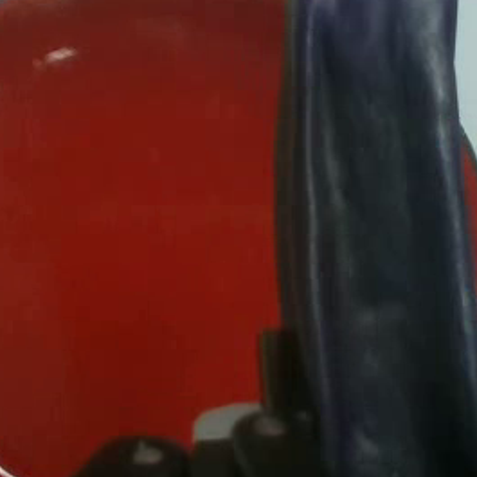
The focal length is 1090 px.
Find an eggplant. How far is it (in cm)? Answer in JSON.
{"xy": [375, 254], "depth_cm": 15.9}
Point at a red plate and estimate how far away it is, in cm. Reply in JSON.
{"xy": [42, 281], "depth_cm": 41.5}
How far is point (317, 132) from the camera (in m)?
0.165
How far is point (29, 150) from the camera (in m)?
0.436
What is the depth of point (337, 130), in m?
0.164
